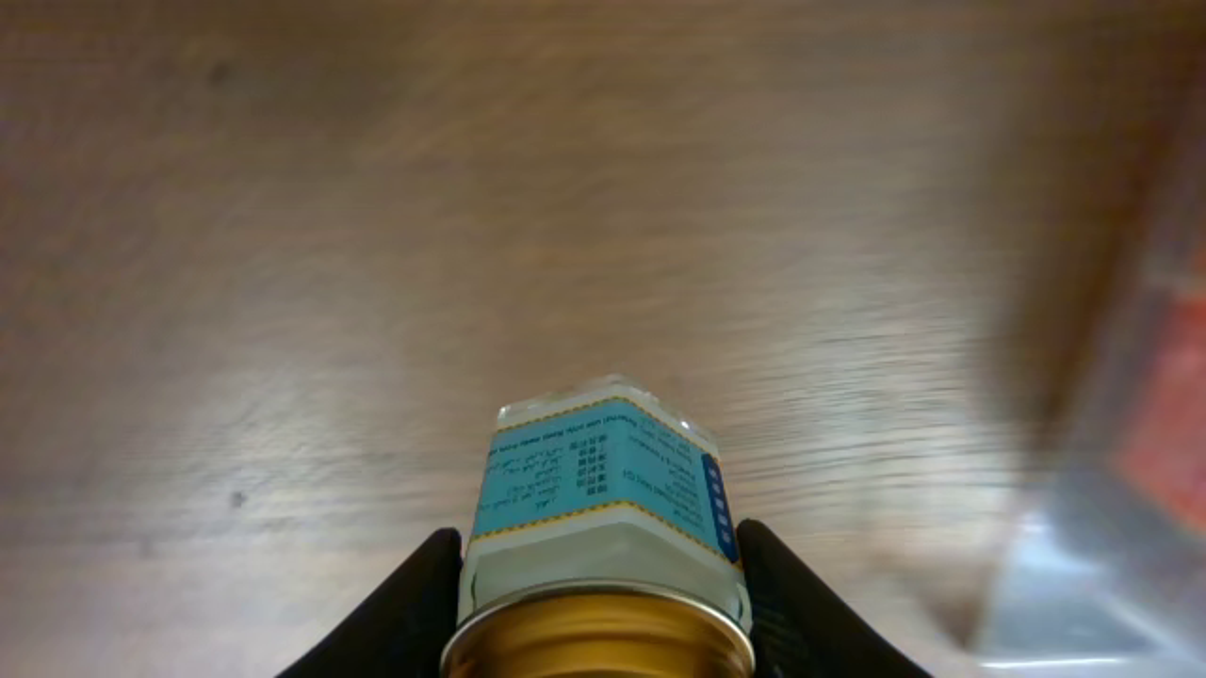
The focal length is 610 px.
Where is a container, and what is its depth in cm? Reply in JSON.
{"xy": [600, 575], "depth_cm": 7.0}
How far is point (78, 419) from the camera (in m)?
0.20
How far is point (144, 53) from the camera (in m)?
0.15
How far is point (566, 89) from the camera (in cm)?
15.8
